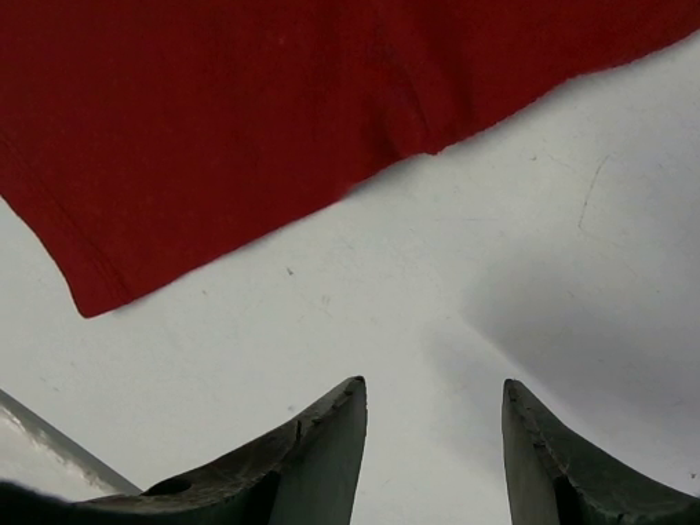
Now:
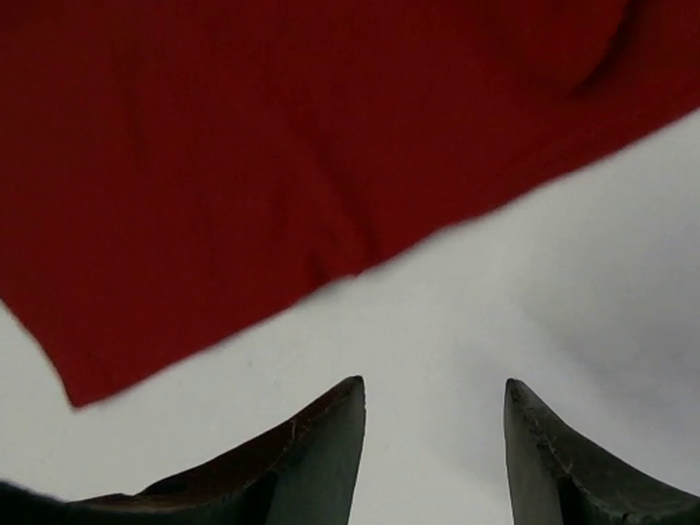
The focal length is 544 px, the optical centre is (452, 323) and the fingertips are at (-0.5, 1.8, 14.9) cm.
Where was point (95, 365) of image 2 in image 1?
[105, 267]
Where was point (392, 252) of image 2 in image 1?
[488, 122]
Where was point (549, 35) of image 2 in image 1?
out of view
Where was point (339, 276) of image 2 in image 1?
[414, 153]
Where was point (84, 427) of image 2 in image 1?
[100, 337]
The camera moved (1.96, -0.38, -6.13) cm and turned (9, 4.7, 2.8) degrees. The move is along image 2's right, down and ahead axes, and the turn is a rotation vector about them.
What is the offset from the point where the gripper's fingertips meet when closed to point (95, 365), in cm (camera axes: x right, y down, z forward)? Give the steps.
In image 1: (105, 267)
Lens distortion: small
Corrected for the turn = (105, 267) rotated by (-9, -4.7, -2.8) degrees = (39, 371)
Disparity in x = 39 - 95 = -56 px
Pixels from centre = 39 - 452 = -413 px
Depth = (focal length * move right - pixels from centre * move ahead) / disparity = (544 * 1.96 - (-413) * (-6.13)) / (-56) = (1066.24 - 2531.69) / (-56) = -1465.45 / (-56) = 26.2 cm
Right of the camera ≈ -17.4 cm
Down from the camera ≈ 2.0 cm
Offset = (right, down, depth) - fingertips = (-17.4, 2.0, 26.2) - (-0.5, 1.8, 14.9) = (-16.9, 0.2, 11.3) cm
Between the fingers? no
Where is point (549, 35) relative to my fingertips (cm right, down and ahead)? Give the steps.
In image 1: out of view, so can't triangulate
Depth ≈ 16.6 cm
Right of the camera = (x - centre x) * depth / focal length = (549 - 452) * 16.6 / 544 = 3.0 cm
Down from the camera = (y - centre y) * depth / focal length = (35 - 323) * 16.6 / 544 = -8.8 cm
Offset = (right, down, depth) - fingertips = (3.0, -8.8, 16.6) - (-0.5, 1.8, 14.9) = (3.5, -10.6, 1.7) cm
Between the fingers? no
